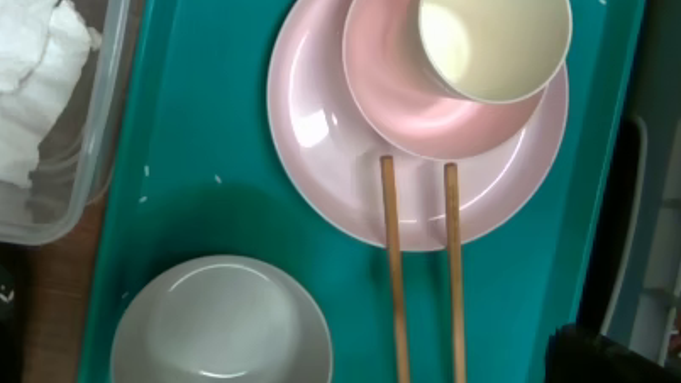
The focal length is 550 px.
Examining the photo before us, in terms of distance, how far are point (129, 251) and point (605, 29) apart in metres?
0.34

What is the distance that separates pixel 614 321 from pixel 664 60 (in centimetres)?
16.3

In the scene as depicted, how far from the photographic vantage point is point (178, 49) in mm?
317

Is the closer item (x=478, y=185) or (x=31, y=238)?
(x=31, y=238)

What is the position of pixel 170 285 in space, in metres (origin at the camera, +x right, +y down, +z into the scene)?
(-0.102, 0.056, 0.324)

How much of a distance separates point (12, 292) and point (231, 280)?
0.428ft

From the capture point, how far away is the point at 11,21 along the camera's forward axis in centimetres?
26.7

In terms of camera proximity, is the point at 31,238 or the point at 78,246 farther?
the point at 78,246

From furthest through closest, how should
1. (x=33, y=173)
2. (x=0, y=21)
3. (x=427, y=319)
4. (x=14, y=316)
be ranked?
(x=427, y=319)
(x=14, y=316)
(x=33, y=173)
(x=0, y=21)

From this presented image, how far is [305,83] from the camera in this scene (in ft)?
1.08

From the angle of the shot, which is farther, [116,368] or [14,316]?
[14,316]

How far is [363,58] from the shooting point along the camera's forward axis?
0.33m

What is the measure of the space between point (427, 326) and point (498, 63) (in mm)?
174

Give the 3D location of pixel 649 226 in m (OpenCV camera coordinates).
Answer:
(0.182, 0.020, 0.347)

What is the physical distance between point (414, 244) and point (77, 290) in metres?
0.21

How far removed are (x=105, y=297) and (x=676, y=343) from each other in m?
0.33

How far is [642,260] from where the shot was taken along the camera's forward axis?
349 millimetres

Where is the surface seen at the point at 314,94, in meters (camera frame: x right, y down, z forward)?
(-0.017, -0.059, 0.331)

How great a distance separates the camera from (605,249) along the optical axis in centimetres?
37.2

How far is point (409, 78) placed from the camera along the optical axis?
0.32m

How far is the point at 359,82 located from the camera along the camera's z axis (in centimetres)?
32.5

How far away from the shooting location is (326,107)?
33.5 cm

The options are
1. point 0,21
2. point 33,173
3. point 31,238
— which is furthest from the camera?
point 33,173
